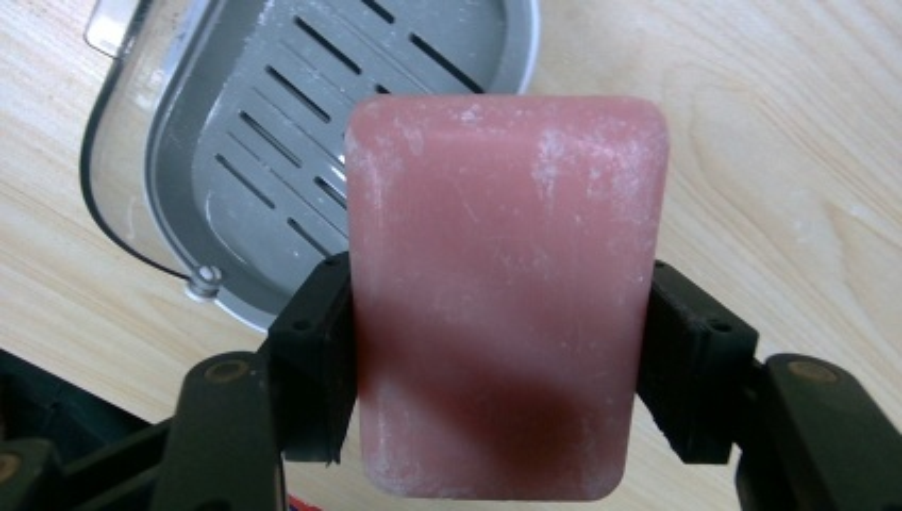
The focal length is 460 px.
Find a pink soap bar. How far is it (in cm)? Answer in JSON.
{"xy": [505, 186], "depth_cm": 7.0}
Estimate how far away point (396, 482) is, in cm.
8.4
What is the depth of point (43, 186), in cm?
17.8
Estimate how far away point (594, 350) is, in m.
0.076
